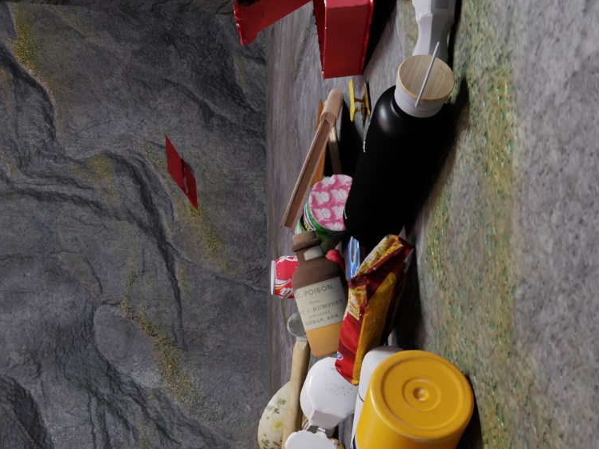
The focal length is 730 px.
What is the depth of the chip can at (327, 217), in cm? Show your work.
Opposite edges: (333, 174), (325, 250)
Actual size across the line of sight ≈ 10.5 cm
Apparent size = √((333 − 325)² + (250 − 174)²) = 76 px
Distance = focal length × actual size ÷ apparent size = 730 × 10.5 ÷ 76 = 100.9 cm
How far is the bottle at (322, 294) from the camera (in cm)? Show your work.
Opposite edges: (306, 231), (333, 354)
Actual size across the line of sight ≈ 15.9 cm
Apparent size = √((333 − 306)² + (354 − 231)²) = 126 px
Distance = focal length × actual size ÷ apparent size = 730 × 15.9 ÷ 126 = 92.1 cm
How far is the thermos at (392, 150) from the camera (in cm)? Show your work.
Opposite edges: (435, 52), (370, 249)
Actual size across the line of sight ≈ 17.5 cm
Apparent size = √((435 − 370)² + (249 − 52)²) = 207 px
Distance = focal length × actual size ÷ apparent size = 730 × 17.5 ÷ 207 = 61.7 cm
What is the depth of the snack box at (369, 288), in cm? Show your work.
Opposite edges: (379, 244), (363, 355)
Actual size across the line of sight ≈ 12.9 cm
Apparent size = √((379 − 363)² + (355 − 244)²) = 112 px
Distance = focal length × actual size ÷ apparent size = 730 × 12.9 ÷ 112 = 84.1 cm
